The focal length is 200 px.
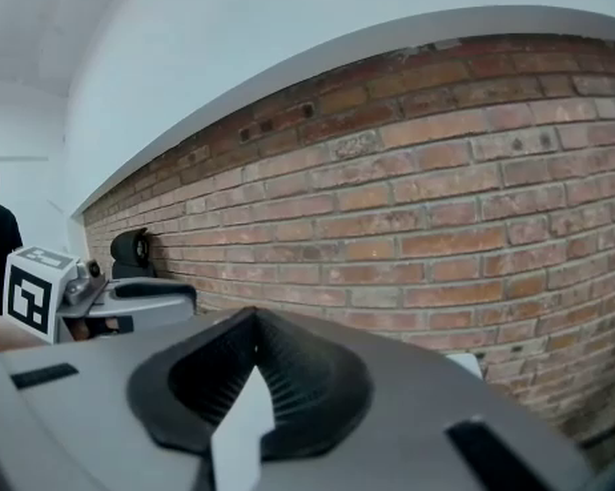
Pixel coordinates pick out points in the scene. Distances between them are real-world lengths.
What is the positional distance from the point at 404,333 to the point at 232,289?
51.9cm

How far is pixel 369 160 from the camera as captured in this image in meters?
0.417

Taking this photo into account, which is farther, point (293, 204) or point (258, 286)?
point (258, 286)

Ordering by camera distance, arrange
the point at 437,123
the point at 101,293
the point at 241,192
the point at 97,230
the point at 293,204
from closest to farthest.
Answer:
the point at 101,293
the point at 437,123
the point at 293,204
the point at 241,192
the point at 97,230

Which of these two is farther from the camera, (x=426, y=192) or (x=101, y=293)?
(x=426, y=192)

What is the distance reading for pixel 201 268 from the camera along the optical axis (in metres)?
0.688

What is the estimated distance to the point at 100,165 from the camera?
0.666 metres

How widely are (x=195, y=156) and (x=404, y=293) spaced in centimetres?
75.5

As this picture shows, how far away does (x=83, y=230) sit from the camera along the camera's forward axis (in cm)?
134.5

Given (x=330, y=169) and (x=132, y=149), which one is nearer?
(x=330, y=169)

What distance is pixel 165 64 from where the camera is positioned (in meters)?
0.381

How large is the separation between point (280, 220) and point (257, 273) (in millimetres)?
183

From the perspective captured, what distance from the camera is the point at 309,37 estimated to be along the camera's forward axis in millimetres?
260

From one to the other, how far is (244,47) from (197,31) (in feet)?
0.771

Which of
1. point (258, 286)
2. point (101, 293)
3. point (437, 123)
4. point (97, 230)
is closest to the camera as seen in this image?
point (101, 293)

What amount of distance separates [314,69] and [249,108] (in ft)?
0.760

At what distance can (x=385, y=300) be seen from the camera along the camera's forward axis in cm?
47.5

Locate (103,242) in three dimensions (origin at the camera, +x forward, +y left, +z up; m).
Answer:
(1.180, 1.706, -0.046)

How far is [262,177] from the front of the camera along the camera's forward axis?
20.29 inches

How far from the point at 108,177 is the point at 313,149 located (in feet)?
3.225

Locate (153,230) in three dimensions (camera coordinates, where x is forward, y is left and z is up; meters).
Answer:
(0.778, 0.721, 0.050)

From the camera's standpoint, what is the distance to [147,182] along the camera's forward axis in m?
0.734

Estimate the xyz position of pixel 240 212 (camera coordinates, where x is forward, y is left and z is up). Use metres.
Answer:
(0.569, 0.199, 0.097)
